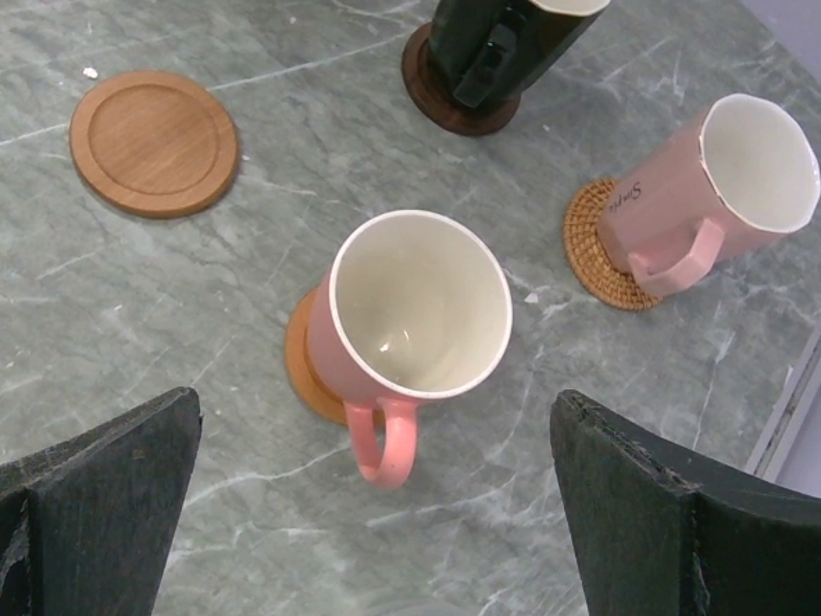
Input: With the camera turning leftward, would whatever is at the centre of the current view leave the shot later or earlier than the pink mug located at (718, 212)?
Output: later
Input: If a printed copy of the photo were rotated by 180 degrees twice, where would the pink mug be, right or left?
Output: right
